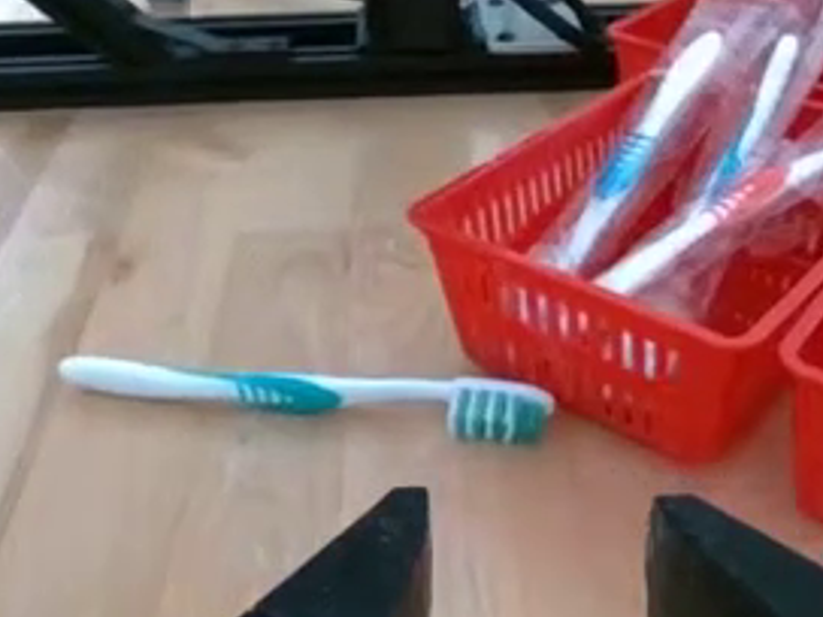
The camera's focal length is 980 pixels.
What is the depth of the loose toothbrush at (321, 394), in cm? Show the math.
Real size ≈ 15.9 cm
Endpoints: (58, 371), (552, 416)
Apparent size = √((552 - 58)² + (416 - 371)²) = 496 px
Depth = focal length · real size / apparent size = 980 · 15.9 / 496 = 31.4 cm
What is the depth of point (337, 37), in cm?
51.6
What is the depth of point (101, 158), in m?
0.446
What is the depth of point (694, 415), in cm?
26.9
